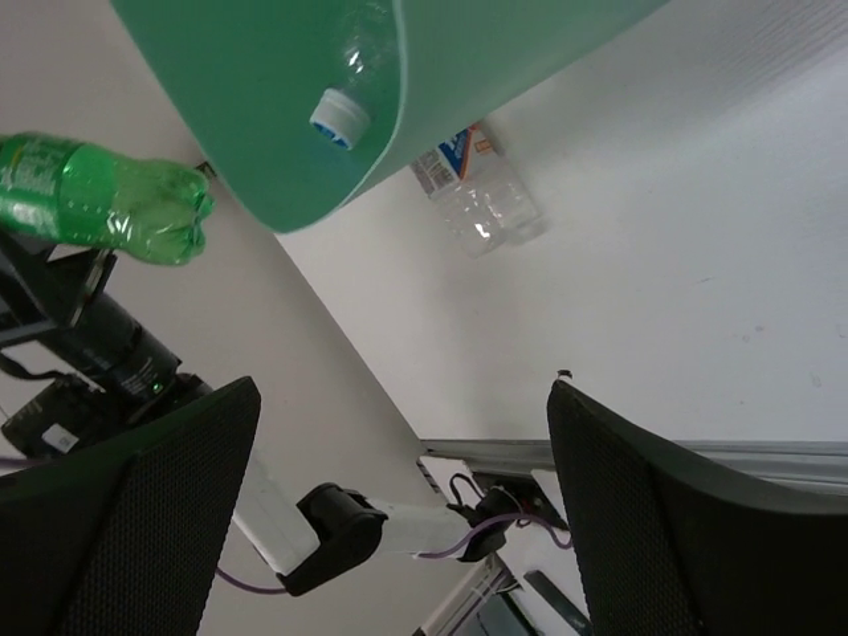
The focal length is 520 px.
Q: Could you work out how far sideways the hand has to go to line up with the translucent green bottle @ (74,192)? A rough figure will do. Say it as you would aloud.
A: eighteen centimetres to the left
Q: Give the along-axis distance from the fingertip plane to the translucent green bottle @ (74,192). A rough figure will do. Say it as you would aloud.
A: fourteen centimetres
